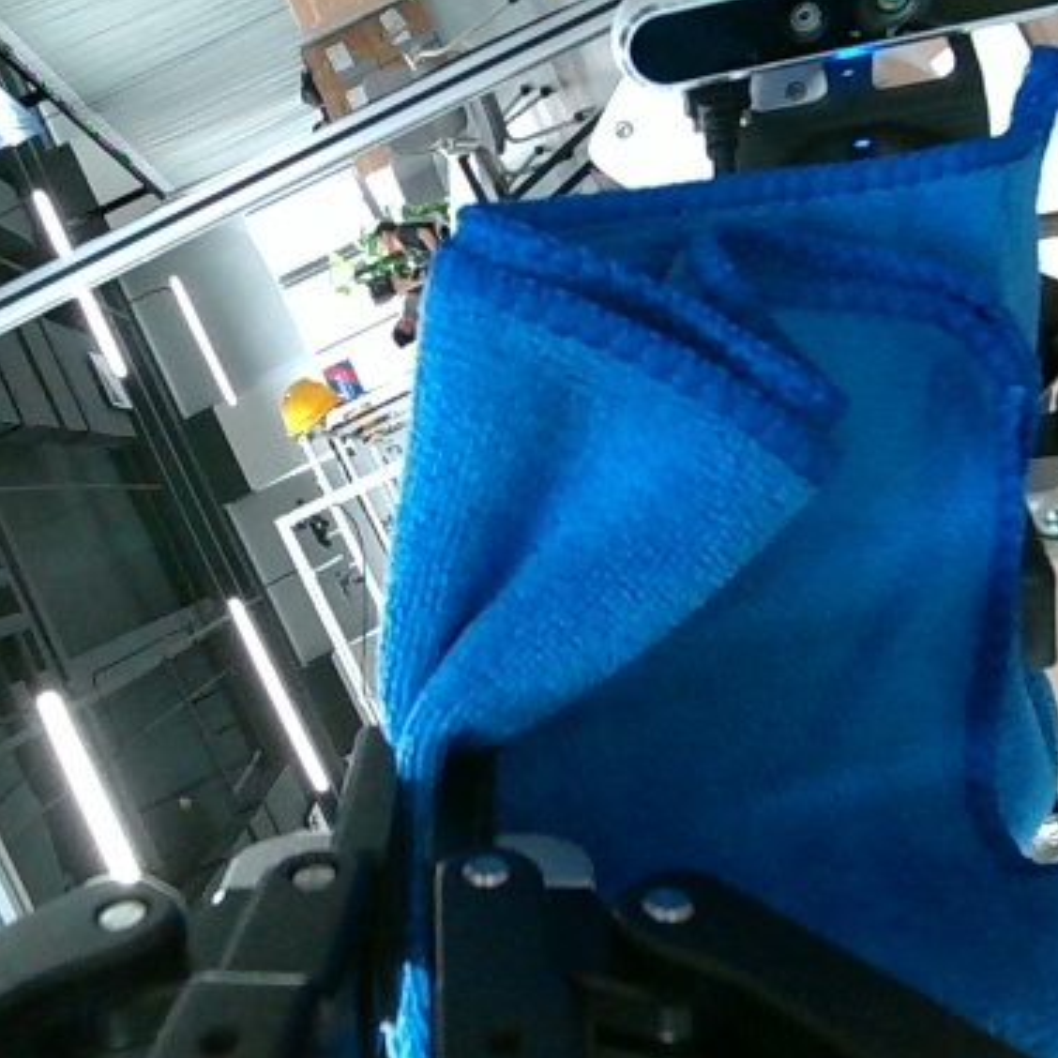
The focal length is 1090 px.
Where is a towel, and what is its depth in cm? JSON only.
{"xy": [707, 561], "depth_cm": 14.2}
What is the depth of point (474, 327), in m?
0.147
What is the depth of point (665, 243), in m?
0.163
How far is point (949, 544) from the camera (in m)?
0.169
